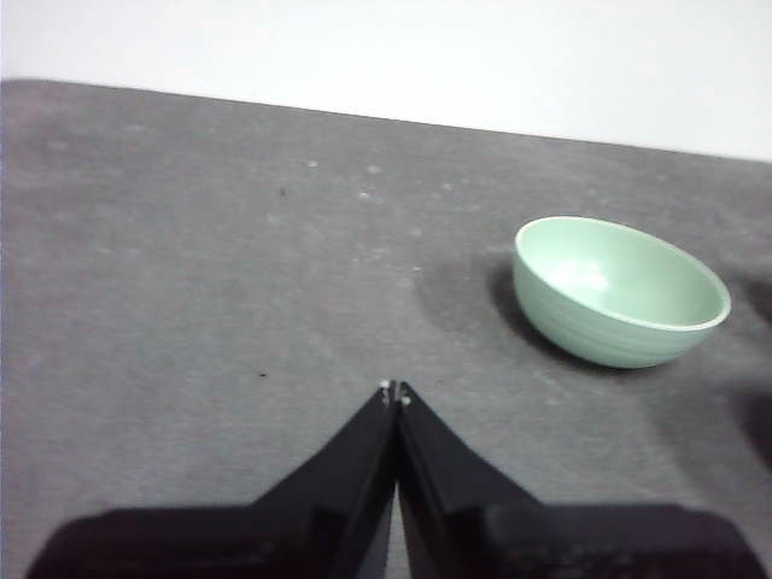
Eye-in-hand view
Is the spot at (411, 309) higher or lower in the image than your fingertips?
higher
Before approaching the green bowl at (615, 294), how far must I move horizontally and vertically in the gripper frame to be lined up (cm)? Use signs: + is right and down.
(+16.6, +7.6)
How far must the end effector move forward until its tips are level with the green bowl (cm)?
27.1
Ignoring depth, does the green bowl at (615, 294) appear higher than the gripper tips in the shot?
yes
